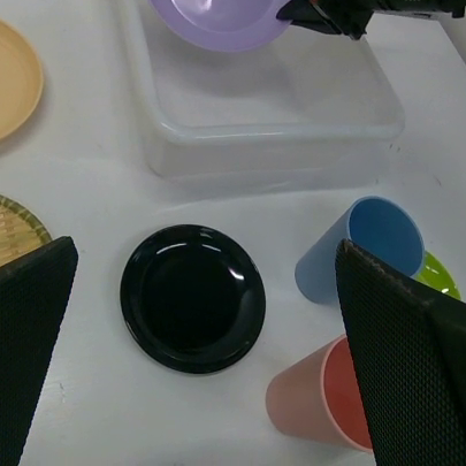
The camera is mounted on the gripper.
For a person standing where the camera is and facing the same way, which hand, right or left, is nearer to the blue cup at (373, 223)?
right

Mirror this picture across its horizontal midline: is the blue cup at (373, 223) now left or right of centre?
right

